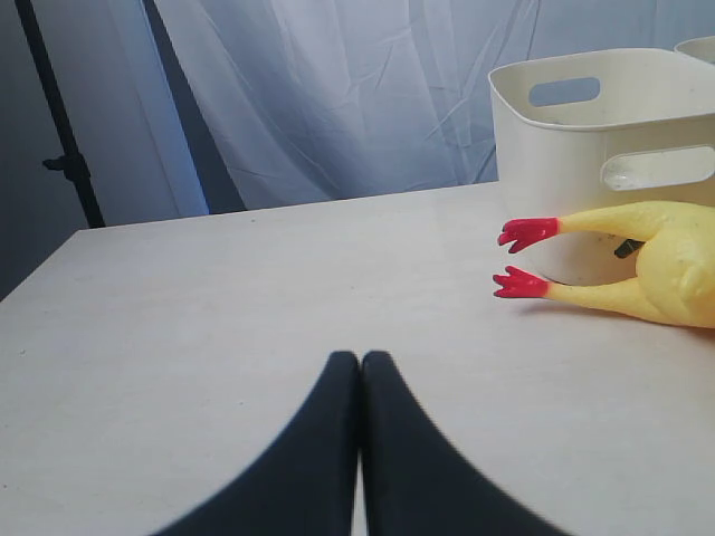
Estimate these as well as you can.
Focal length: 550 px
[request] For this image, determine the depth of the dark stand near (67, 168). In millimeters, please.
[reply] 794 millimeters
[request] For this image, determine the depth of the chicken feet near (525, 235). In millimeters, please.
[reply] 412 millimeters
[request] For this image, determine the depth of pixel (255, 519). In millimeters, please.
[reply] 60 millimeters
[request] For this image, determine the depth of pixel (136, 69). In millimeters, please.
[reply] 964 millimeters
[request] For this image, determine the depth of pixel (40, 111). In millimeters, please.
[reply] 929 millimeters
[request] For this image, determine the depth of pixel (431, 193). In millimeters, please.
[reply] 677 millimeters
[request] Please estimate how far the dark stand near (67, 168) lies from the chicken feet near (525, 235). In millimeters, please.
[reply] 669 millimeters
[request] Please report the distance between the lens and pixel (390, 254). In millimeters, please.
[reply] 560 millimeters
